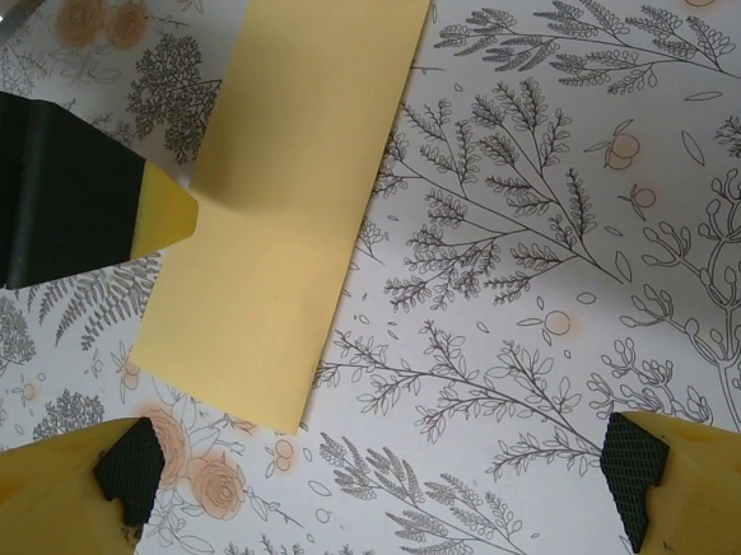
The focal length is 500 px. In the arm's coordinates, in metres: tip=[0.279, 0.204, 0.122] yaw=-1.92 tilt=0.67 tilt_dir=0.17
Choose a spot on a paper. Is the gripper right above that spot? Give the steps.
Paper: at (289, 199)
Spot straight below the gripper: (483, 372)
Gap right in the image ≈ -0.085 m
Gap up in the image ≈ 0.078 m
Image right, in the arm's axes = (cos(yaw), sin(yaw)) = (cos(-1.92), sin(-1.92)) = (-0.342, -0.940)
Image up, in the arm's axes = (-sin(yaw), cos(yaw)) = (0.940, -0.342)
Move = gap right × image right + gap up × image up = -0.085 × (-0.342, -0.940) + 0.078 × (0.940, -0.342) = (0.102, 0.053) m
New position = tip + move = (0.279, 0.204) + (0.102, 0.053) = (0.381, 0.257) m
Distance to move = √(0.102² + 0.053²) = 0.115 m
Lined up (within 0.02 m)? 0.115 ≥ 0.02, so no
